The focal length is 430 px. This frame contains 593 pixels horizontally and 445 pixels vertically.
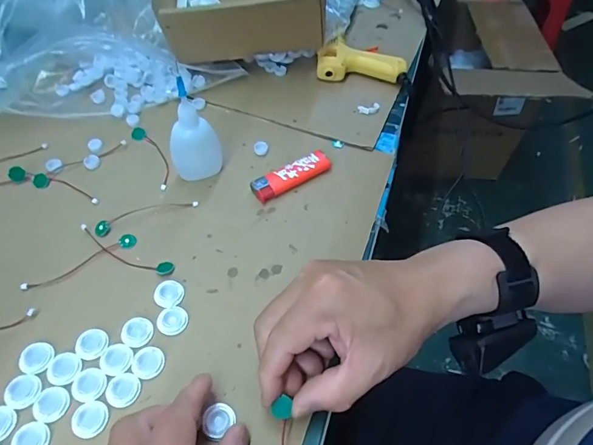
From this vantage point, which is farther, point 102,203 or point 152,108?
point 152,108

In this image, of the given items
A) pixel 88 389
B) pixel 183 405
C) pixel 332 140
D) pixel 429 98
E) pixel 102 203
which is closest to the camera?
pixel 183 405

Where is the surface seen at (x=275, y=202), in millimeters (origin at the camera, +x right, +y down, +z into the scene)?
(-20, -19, 407)

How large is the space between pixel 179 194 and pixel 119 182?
2.39 inches

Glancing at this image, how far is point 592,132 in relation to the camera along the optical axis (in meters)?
1.500

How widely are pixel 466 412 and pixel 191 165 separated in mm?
350

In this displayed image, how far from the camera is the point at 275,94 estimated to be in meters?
0.498

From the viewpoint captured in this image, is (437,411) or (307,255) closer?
(307,255)

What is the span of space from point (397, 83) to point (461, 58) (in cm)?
101.3

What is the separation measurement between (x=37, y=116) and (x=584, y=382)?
1.259m

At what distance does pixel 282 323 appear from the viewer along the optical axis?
27.3 cm

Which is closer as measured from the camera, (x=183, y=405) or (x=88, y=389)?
(x=183, y=405)

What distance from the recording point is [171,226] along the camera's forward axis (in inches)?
15.26

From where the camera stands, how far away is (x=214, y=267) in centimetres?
36.7

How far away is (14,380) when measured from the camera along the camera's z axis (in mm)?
302

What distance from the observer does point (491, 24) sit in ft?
3.753

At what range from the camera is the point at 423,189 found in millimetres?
1367

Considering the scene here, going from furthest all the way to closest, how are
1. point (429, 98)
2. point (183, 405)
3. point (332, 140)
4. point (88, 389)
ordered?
point (429, 98), point (332, 140), point (88, 389), point (183, 405)

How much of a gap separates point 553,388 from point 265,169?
3.409 feet

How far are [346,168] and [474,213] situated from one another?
1.029 meters

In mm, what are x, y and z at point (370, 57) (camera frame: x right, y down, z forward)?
(88, -196, 513)

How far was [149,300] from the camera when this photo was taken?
1.123ft

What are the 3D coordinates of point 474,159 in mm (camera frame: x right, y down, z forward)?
(550, -195, 1335)
